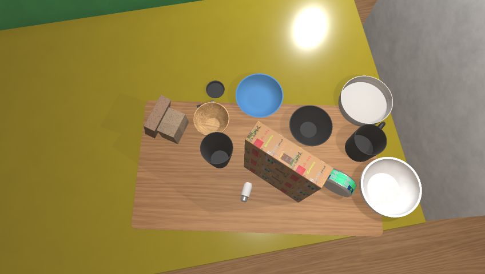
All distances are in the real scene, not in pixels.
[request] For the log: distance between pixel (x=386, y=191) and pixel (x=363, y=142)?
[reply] 14cm
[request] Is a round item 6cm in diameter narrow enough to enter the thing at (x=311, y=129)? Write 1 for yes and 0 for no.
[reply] 1
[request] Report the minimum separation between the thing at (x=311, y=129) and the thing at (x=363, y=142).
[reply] 5cm
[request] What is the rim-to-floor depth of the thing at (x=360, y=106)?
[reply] 3cm
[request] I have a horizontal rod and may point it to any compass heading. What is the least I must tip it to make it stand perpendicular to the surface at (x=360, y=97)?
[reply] 90°
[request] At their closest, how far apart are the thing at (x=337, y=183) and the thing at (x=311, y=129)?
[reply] 6cm
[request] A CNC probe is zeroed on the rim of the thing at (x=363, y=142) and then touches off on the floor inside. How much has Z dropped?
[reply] 8cm
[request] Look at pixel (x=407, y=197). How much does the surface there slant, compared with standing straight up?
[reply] 42°
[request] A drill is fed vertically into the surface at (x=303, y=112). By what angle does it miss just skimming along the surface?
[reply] 42°
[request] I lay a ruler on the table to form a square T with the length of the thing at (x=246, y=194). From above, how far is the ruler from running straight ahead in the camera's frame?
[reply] 73°
